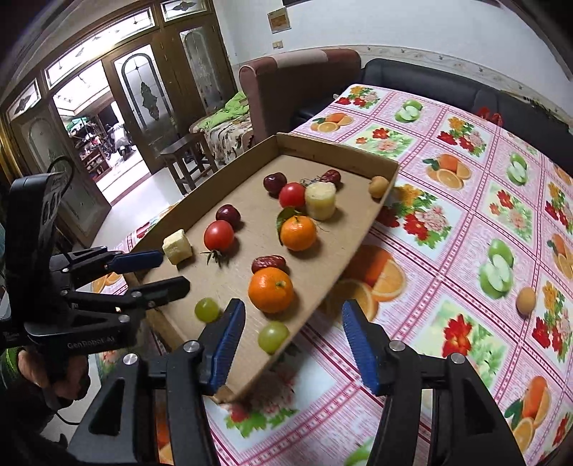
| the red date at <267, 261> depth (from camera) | 0.19 meters. |
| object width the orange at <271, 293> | 0.04 meters. |
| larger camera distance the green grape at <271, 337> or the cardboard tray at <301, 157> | The cardboard tray. |
